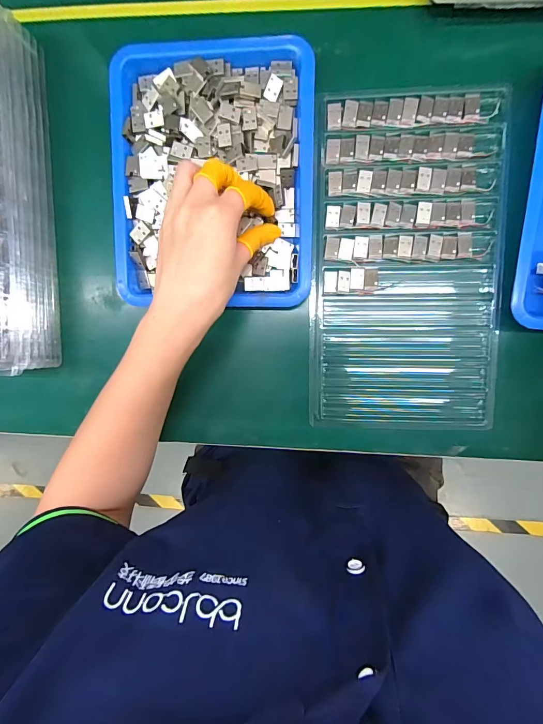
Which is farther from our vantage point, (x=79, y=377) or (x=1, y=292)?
(x=79, y=377)

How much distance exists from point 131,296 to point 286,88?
0.728 feet

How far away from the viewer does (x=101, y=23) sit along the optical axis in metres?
0.32

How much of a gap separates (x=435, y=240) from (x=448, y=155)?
70 mm

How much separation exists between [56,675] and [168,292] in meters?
0.21

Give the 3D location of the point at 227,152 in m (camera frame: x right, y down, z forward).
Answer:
(-0.039, -0.185, 0.315)

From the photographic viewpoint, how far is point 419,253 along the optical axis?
0.31m

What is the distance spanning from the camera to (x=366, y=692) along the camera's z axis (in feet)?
0.47

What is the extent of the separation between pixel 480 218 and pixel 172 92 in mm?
285

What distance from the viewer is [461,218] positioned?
0.31 m

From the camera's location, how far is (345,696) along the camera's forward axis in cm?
13.7

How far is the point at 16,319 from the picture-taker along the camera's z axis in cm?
31.0

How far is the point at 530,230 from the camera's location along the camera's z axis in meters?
0.29

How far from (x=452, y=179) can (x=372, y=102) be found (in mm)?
95

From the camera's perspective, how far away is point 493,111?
0.30m

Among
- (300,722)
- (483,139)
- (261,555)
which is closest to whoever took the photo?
(300,722)

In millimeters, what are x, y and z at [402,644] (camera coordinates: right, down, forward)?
(62, 134, 169)

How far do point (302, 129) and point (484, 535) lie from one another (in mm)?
1150

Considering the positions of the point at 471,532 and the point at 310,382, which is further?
the point at 471,532

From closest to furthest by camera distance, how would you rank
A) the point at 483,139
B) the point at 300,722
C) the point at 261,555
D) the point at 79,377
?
the point at 300,722 < the point at 261,555 < the point at 483,139 < the point at 79,377

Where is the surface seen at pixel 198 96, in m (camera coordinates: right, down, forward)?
(-0.062, -0.226, 0.303)

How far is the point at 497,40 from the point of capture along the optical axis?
0.975ft

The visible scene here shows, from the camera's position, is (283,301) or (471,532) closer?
(283,301)
